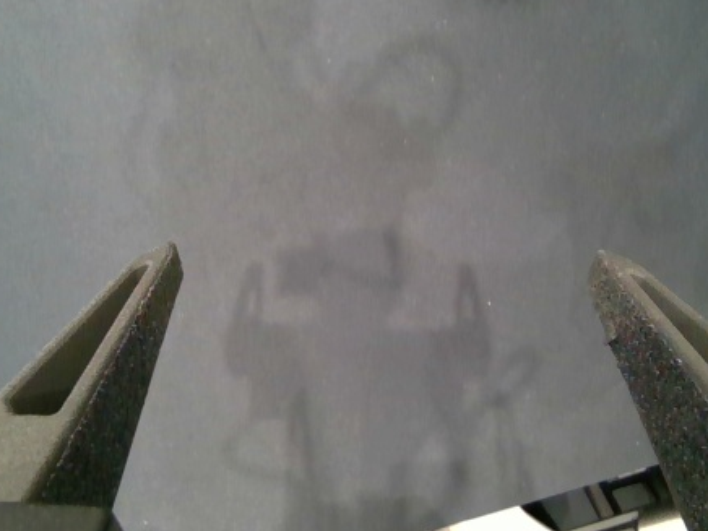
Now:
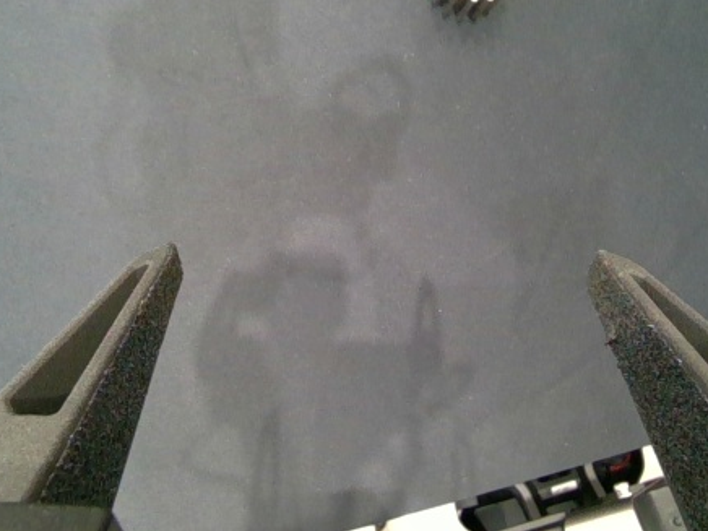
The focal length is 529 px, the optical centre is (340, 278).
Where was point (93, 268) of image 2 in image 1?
hidden
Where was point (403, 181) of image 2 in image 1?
[441, 164]
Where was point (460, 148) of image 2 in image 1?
[504, 123]
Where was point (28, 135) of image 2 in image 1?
[44, 144]
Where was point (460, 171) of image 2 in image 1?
[505, 148]
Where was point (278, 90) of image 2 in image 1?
[299, 74]
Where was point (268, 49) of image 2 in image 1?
[286, 30]
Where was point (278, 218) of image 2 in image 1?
[307, 214]
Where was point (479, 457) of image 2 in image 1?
[540, 459]
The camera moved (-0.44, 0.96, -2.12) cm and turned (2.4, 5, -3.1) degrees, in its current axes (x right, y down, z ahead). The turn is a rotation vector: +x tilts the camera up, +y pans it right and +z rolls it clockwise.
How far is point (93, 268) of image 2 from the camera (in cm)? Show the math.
Same point in image 1: hidden, so can't triangulate
Depth by eye ≈ 27.8 cm
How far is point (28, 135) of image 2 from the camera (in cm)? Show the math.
Same point in image 1: (44, 144)
Lens distortion: small
Without the rotation = (44, 144) rotated by (-2.4, -5, 3.1) degrees = (-9, 143)
Disparity in x = -9 - 28 = -37 px
Pixels from centre = -9 - 340 = -349 px
Depth = (focal length · move right - pixels from centre · move ahead) / disparity = (529 · (-0.44) - (-349) · (-2.12)) / (-37) = (-232.76 - 739.88) / (-37) = -972.64 / (-37) = 26.3 cm
